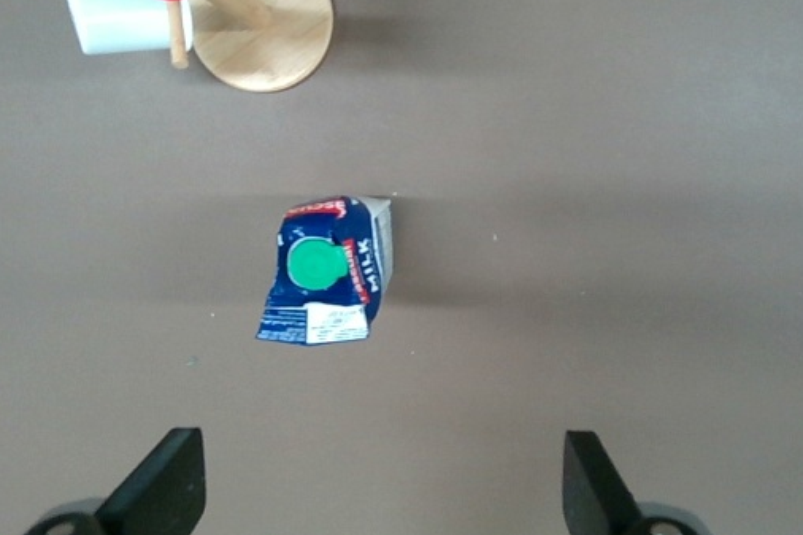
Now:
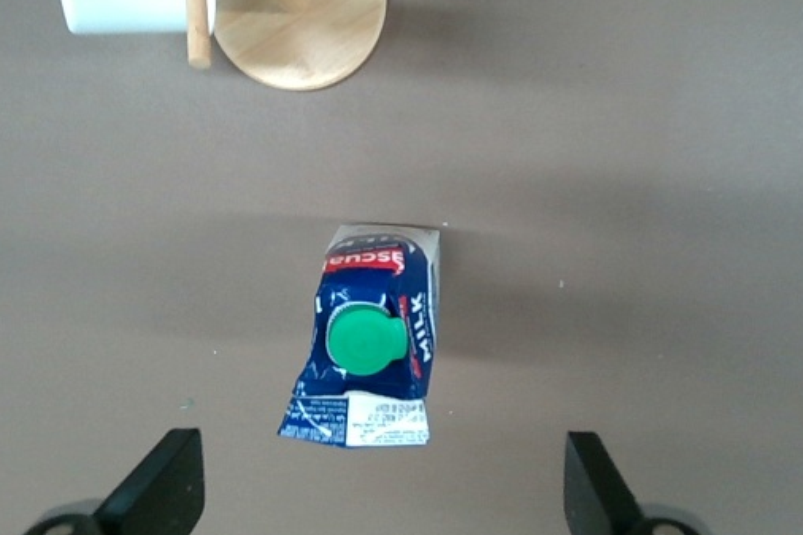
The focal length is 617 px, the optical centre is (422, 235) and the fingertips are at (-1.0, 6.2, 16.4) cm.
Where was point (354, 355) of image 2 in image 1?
[309, 275]
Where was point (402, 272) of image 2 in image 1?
[344, 216]
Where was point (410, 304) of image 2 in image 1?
[357, 246]
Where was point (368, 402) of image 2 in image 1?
[322, 311]
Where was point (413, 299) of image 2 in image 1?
[359, 242]
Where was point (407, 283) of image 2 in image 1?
[353, 229]
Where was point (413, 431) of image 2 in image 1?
[356, 328]
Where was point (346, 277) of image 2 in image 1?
[301, 220]
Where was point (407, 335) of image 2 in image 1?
[347, 260]
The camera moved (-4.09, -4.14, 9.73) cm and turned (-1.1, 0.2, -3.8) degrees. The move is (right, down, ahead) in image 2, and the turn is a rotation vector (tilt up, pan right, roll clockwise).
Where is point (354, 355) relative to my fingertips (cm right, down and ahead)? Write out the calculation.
Match in image 1: (309, 275)
Lens distortion: small
With the camera's turn undone = (309, 275) rotated by (1.1, -0.2, 3.8) degrees = (305, 256)
Shift in y = 256 - 355 = -99 px
Pixels from centre = 256 - 235 = 21 px
Depth = (focal length * move down - pixels from centre * move ahead) / shift = (617 * (-4.14) - 21 * 9.73) / (-99) = (-2554.38 - 204.33) / (-99) = -2758.71 / (-99) = 27.9 cm
Right of the camera = (x - centre x) * depth / focal length = (354 - 422) * 27.9 / 617 = -3.1 cm
Down from the camera = (y - centre y) * depth / focal length = (355 - 235) * 27.9 / 617 = 5.4 cm
Offset = (right, down, depth) - fingertips = (-3.1, 5.4, 27.9) - (-1.0, 6.2, 16.4) = (-2.1, -0.8, 11.5) cm
Between the fingers? no
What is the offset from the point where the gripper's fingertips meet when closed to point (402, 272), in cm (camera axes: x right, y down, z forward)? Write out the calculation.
Match in image 1: (344, 216)
Lens distortion: small
With the camera's turn undone = (344, 216) rotated by (1.1, -0.2, 3.8) degrees = (344, 199)
Shift in y = 199 - 272 = -73 px
Pixels from centre = 199 - 235 = -36 px
Depth = (focal length * move down - pixels from centre * move ahead) / shift = (617 * (-4.14) - (-36) * 9.73) / (-73) = (-2554.38 - (-350.28)) / (-73) = -2204.1 / (-73) = 30.2 cm
Right of the camera = (x - centre x) * depth / focal length = (402 - 422) * 30.2 / 617 = -1.0 cm
Down from the camera = (y - centre y) * depth / focal length = (272 - 235) * 30.2 / 617 = 1.8 cm
Offset = (right, down, depth) - fingertips = (-1.0, 1.8, 30.2) - (-1.0, 6.2, 16.4) = (0.0, -4.4, 13.8) cm
Between the fingers? no
